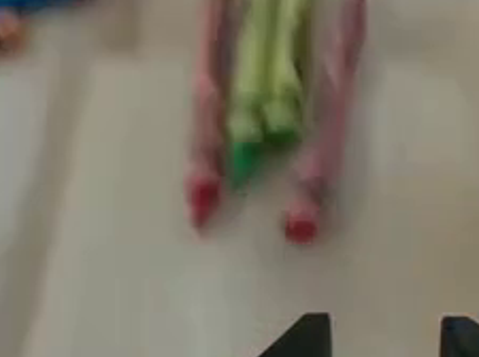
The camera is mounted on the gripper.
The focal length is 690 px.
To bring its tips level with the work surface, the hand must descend 0.040 m.
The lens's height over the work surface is 0.143 m.
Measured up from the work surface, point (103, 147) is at 0.000 m.
